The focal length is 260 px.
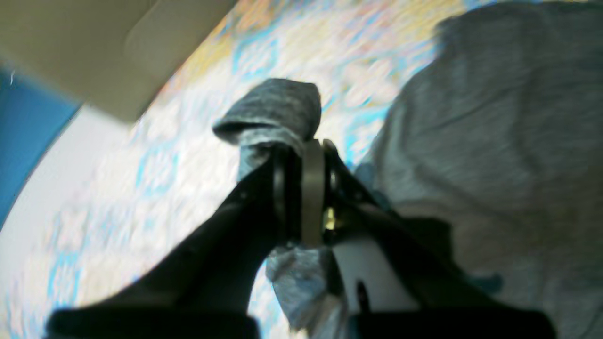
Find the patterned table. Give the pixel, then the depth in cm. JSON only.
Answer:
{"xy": [188, 156], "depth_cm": 40.4}

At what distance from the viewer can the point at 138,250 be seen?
1.290ft

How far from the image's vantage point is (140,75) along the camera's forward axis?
44.1cm

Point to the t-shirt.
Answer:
[276, 113]

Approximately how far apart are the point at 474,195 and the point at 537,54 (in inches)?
6.68

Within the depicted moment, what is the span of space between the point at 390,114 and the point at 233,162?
0.731 feet

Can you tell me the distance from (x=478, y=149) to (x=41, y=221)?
0.750 meters

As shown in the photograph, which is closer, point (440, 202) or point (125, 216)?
point (440, 202)

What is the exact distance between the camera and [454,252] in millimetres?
257

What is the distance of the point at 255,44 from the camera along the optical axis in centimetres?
41.3

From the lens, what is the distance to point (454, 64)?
0.982 ft

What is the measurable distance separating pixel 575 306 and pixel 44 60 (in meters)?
0.678

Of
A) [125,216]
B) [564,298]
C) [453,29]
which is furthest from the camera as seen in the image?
[125,216]

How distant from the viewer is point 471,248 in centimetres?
25.3

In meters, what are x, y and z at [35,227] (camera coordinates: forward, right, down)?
(0.499, -0.540, 0.111)

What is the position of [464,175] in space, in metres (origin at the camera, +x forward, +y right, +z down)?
(0.270, 0.168, 0.004)

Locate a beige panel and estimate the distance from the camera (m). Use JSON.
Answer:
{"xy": [93, 47], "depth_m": 0.379}

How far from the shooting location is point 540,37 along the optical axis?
275 mm

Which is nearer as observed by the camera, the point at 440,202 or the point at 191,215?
the point at 440,202

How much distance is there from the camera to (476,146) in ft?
0.893
